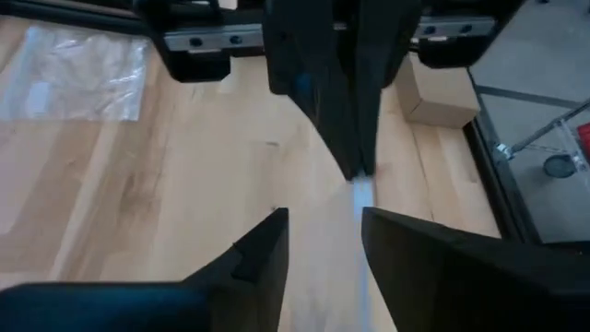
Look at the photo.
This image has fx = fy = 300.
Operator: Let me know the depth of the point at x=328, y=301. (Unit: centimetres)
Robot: I'd say 32.5 cm.
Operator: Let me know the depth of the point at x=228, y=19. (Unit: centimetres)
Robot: 15.0 cm from the camera.
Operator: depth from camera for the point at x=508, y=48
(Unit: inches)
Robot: Its depth is about 81.3 in.
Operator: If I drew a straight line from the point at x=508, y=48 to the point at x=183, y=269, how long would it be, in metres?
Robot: It comes to 2.551 m.
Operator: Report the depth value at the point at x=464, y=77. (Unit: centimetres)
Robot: Approximately 48.9 cm.
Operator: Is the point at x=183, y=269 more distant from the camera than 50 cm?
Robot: No.
